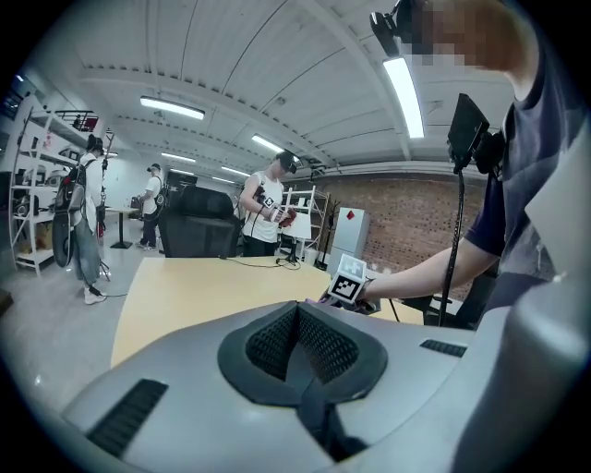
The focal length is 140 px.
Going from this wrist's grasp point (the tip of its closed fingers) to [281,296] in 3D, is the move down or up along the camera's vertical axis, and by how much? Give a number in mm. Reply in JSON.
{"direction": "down", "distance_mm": 197}

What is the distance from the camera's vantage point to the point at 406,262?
2303 millimetres

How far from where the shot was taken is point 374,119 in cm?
165.8

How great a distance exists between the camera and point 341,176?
349.8cm

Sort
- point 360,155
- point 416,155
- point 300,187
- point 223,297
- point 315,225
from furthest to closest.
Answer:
1. point 300,187
2. point 315,225
3. point 360,155
4. point 416,155
5. point 223,297

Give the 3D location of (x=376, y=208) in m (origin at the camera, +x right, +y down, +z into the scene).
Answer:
(1.793, -0.600, 2.821)

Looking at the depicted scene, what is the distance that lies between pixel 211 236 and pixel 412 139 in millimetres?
3185

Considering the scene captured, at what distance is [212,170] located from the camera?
175.53 inches

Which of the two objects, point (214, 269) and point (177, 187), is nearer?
point (214, 269)

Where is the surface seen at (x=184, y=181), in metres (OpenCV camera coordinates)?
(-4.078, -1.976, 4.139)

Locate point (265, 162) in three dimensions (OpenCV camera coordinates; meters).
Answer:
(-1.013, -2.476, 4.347)

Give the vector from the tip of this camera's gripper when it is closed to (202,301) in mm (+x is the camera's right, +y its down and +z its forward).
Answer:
(-312, 164, 273)

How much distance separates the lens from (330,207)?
145.94 inches

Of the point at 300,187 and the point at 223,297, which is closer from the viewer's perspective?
the point at 223,297

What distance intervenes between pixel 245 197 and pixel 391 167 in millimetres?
2896

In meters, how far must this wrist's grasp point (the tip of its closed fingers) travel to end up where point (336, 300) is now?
0.243

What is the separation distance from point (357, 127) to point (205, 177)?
499.9 cm

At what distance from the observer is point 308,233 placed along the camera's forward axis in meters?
1.033

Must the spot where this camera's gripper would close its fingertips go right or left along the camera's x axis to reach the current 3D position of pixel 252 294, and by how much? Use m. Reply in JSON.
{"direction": "left", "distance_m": 0.176}

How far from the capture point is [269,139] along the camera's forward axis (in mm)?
2881

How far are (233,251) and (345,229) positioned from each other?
2.332 m

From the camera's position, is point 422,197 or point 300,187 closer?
point 422,197

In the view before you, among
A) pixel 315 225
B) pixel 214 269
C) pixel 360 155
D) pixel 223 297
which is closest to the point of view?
pixel 223 297

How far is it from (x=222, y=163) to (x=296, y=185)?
2930mm

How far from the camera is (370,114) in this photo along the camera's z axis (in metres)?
1.572

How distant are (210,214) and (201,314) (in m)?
0.619

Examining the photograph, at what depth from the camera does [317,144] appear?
290.4 centimetres
